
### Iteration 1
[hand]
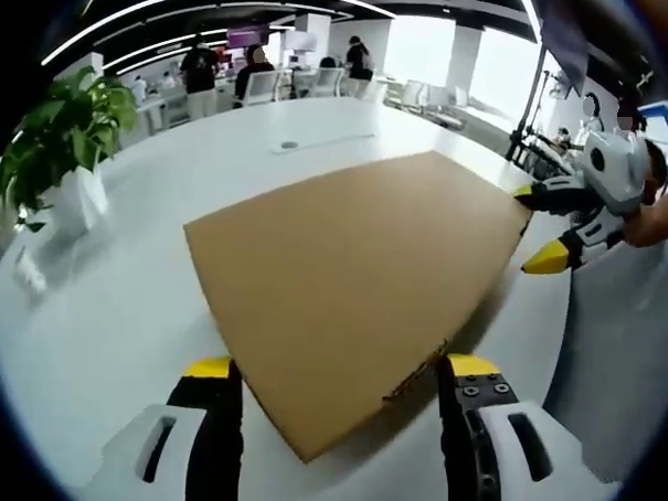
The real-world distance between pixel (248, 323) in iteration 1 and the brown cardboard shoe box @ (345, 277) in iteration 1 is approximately 5.2 cm.
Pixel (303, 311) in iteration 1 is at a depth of 10.1 cm.

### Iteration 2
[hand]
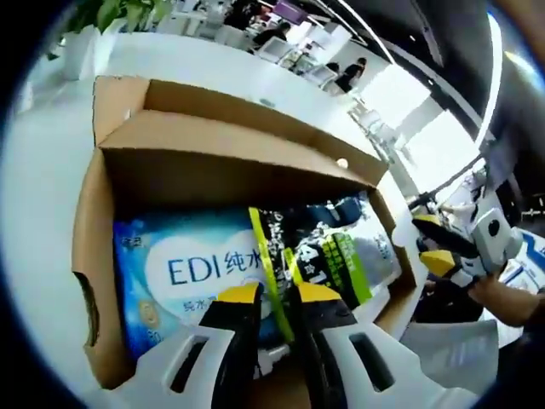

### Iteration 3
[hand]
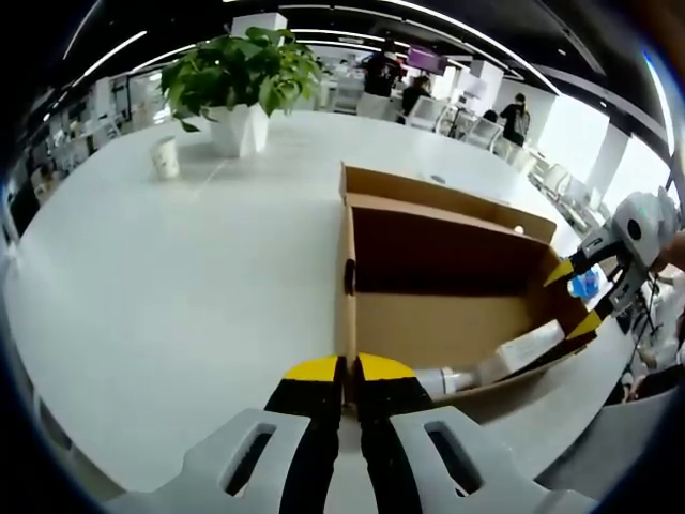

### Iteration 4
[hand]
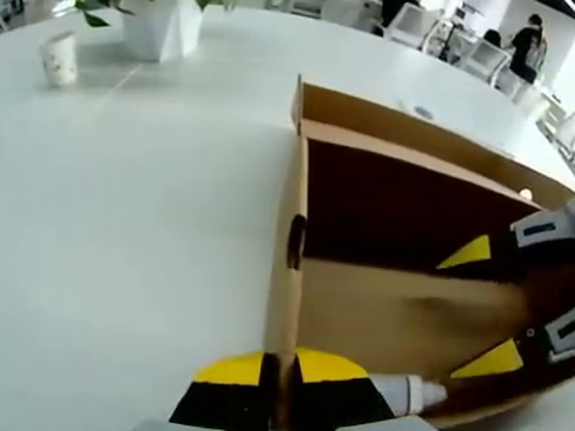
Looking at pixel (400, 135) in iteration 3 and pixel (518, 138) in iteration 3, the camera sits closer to pixel (400, 135) in iteration 3.
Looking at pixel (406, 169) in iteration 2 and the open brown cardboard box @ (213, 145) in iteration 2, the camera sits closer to the open brown cardboard box @ (213, 145) in iteration 2.
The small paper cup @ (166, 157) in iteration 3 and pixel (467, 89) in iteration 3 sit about 420.7 cm from each other.
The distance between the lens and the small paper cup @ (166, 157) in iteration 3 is 31.7 cm.
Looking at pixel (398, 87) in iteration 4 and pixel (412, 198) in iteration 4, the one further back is pixel (398, 87) in iteration 4.
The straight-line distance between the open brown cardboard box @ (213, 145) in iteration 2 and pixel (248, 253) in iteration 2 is 8.4 cm.
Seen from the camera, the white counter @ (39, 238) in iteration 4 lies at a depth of 18.3 cm.
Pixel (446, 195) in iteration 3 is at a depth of 35.1 cm.
